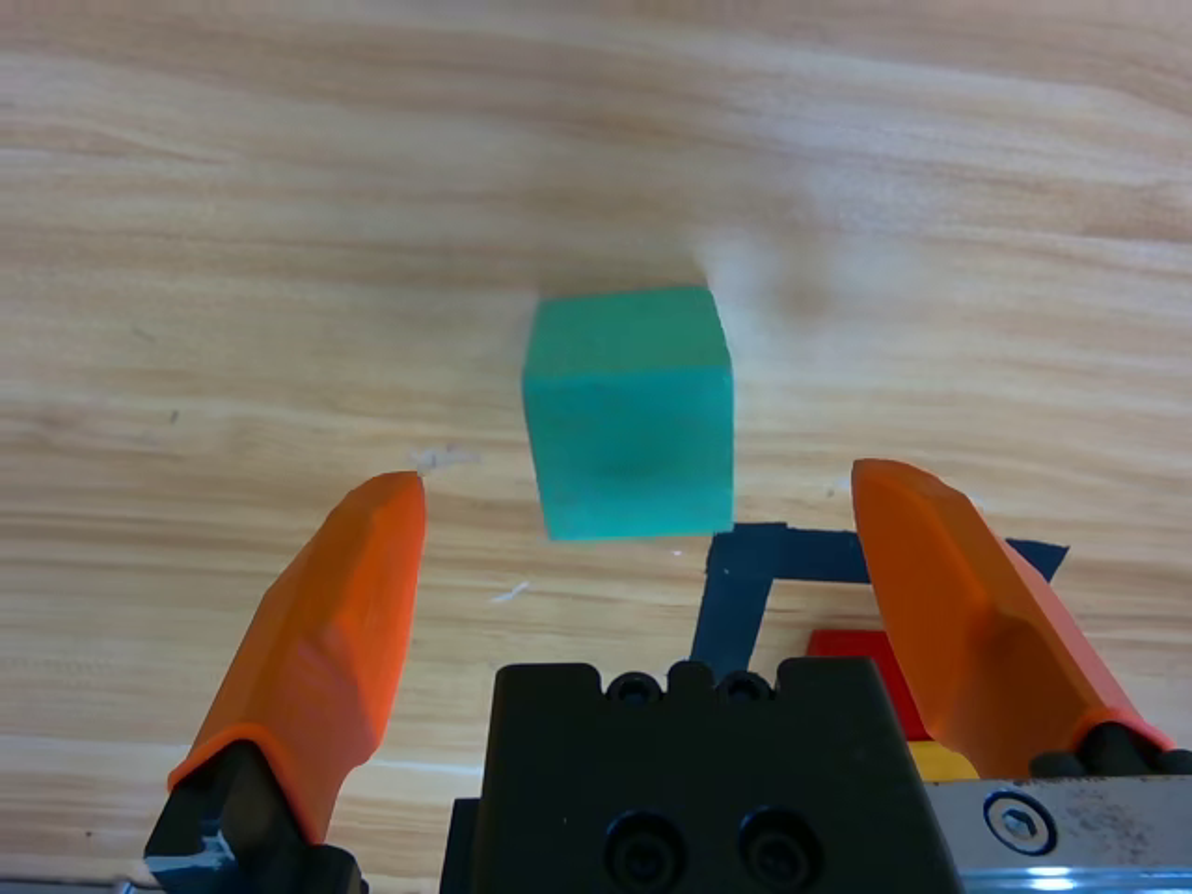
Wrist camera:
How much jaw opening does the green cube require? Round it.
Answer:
4 centimetres wide.
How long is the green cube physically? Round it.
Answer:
Best guess, 6 centimetres.
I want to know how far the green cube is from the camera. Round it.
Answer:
Somewhere near 14 centimetres.
